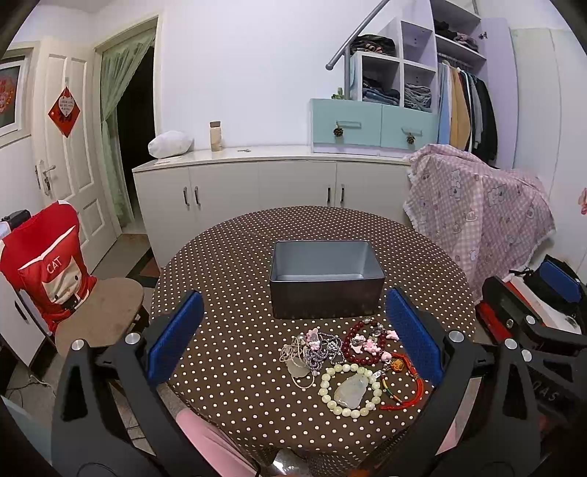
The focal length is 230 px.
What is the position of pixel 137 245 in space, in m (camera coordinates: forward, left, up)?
(1.719, 1.459, -0.172)

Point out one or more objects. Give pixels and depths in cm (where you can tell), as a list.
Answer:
- red cord bracelet (404,389)
- round polka-dot table (228,264): 39.4 cm
- pink checked cloth (477,209): 64.9 cm
- empty grey metal box (327,279)
- jade pendant (349,390): 18.2 cm
- red cover (40,264)

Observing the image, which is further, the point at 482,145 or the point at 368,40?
the point at 482,145

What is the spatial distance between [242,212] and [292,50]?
1102 millimetres

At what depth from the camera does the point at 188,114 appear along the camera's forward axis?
1333 mm

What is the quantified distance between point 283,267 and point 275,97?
1305 mm

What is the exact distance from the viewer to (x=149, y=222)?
1.193 meters

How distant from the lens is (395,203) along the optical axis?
114.6 cm

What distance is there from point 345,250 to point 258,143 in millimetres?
1284

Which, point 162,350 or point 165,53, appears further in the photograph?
point 165,53

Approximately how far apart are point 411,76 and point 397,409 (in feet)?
5.159

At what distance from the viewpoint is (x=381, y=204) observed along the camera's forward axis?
3.768ft

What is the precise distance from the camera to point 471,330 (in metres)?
0.230

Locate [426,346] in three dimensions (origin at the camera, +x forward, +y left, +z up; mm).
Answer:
(65, -49, -45)

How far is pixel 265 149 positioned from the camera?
1.295m

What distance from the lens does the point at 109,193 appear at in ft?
5.438

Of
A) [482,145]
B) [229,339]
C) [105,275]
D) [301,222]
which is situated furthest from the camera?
[105,275]

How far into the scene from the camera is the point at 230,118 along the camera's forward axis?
1.357 m
